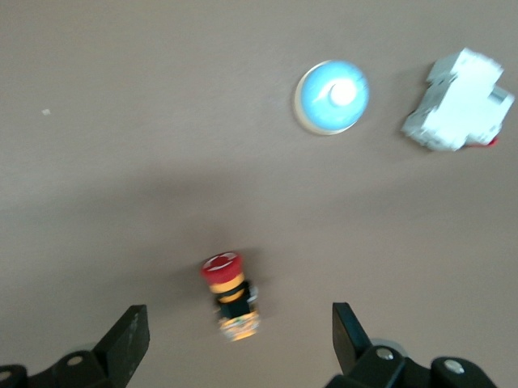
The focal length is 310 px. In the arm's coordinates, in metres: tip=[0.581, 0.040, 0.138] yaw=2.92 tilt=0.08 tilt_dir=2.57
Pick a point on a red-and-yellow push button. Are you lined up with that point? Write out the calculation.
Red-and-yellow push button: pixel (231, 295)
Where the gripper would land: (236, 235)
Gap right in the image: about -0.006 m
Gap up in the image: about -0.049 m
Image right, in the arm's axes = (cos(yaw), sin(yaw)) = (cos(2.92), sin(2.92)) = (-0.976, 0.220)
Image up, in the arm's axes = (-sin(yaw), cos(yaw)) = (-0.220, -0.976)
Move = gap right * image right + gap up * image up = -0.006 * (-0.976, 0.220) + (-0.049) * (-0.220, -0.976) = (0.017, 0.047) m
Goal = tip + move = (0.581, 0.040) + (0.017, 0.047) = (0.598, 0.087) m
Distance to move = sqrt(0.017^2 + 0.047^2) = 0.050 m
Lined up (within 0.02 m)? 0.050 >= 0.02, so no
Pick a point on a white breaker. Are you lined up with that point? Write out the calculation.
White breaker: pixel (456, 101)
Where the gripper would land: (236, 235)
Gap right in the image: about 0.196 m
Gap up in the image: about 0.122 m
Image right, in the arm's axes = (cos(yaw), sin(yaw)) = (cos(2.92), sin(2.92)) = (-0.976, 0.220)
Image up, in the arm's axes = (-sin(yaw), cos(yaw)) = (-0.220, -0.976)
Move = gap right * image right + gap up * image up = 0.196 * (-0.976, 0.220) + 0.122 * (-0.220, -0.976) = (-0.218, -0.076) m
Goal = tip + move = (0.581, 0.040) + (-0.218, -0.076) = (0.363, -0.036) m
Distance to move = sqrt((-0.218)^2 + (-0.076)^2) = 0.231 m
Lined up (within 0.02 m)? 0.231 >= 0.02, so no
